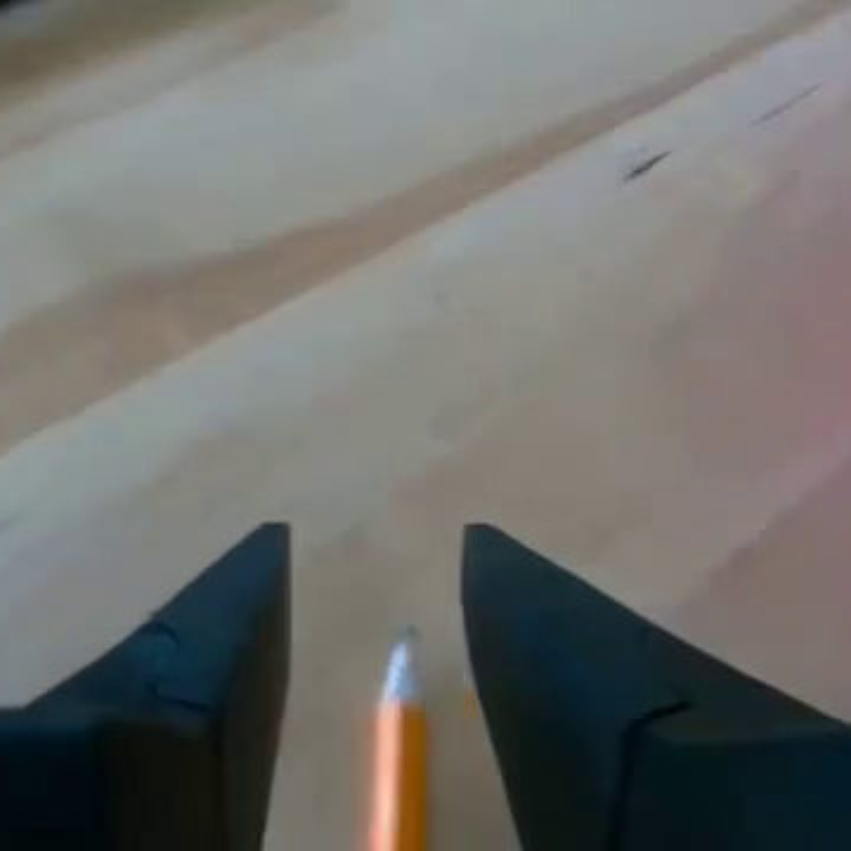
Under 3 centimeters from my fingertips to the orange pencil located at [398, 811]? no
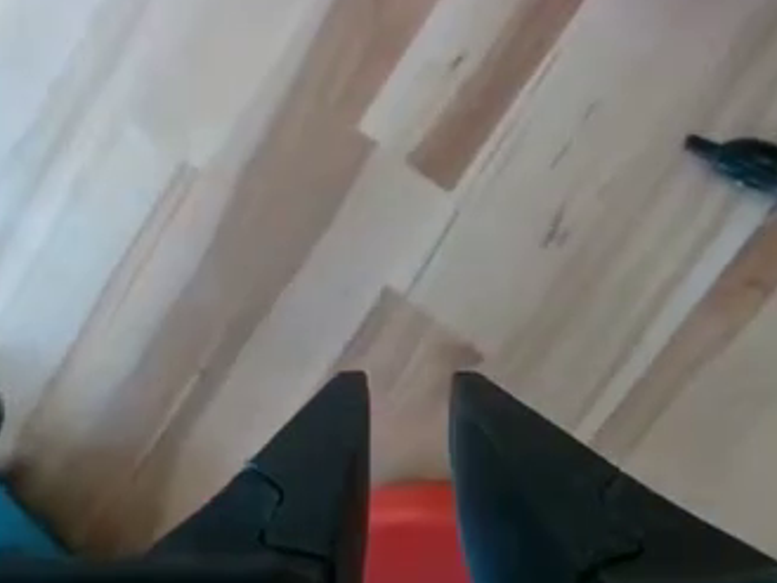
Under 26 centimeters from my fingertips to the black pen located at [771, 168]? yes
